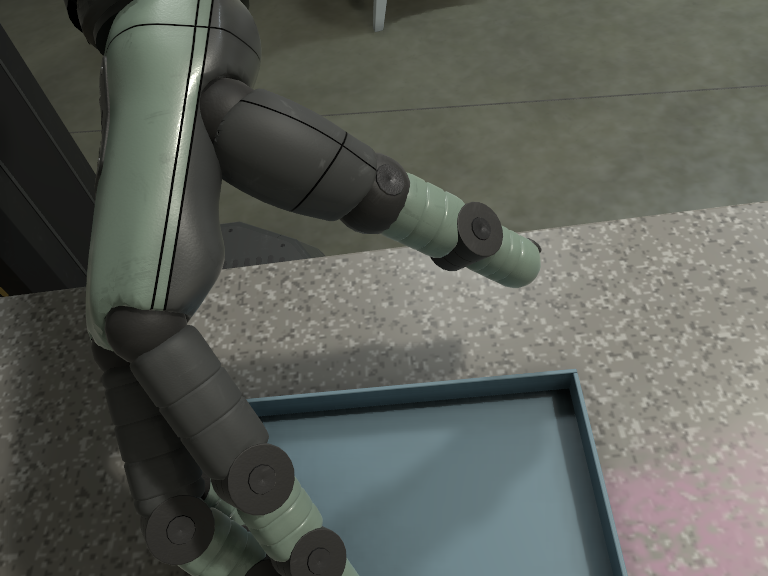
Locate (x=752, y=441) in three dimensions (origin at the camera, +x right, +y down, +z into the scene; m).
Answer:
(0.146, 0.061, 0.262)

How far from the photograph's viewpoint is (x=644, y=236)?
0.330 metres

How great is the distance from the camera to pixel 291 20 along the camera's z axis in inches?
85.46

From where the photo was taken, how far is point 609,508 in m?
0.238

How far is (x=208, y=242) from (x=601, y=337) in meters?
0.188

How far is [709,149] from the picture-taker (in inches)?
63.39

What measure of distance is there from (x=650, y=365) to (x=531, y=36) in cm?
188.2

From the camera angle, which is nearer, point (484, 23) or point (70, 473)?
point (70, 473)

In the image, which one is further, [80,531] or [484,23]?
[484,23]

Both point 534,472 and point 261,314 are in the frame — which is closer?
point 534,472

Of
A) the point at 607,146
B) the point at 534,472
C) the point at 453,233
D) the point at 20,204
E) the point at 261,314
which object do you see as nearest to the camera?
the point at 453,233

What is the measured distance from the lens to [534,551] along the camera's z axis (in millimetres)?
246

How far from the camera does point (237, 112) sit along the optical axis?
197 mm

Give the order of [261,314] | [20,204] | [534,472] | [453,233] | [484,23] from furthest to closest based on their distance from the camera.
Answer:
[484,23], [20,204], [261,314], [534,472], [453,233]

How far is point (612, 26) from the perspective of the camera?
6.402 feet

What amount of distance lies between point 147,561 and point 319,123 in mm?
185

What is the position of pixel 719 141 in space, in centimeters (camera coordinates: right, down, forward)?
(82.5, -36.0, 162.2)

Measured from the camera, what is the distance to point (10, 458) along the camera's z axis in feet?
0.972

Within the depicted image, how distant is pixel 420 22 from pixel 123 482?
2029 mm

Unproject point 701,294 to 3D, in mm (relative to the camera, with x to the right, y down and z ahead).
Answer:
(147, 3, 306)

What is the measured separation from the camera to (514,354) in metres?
0.299

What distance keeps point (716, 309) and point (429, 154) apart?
1457 millimetres

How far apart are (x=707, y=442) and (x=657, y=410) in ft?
0.072
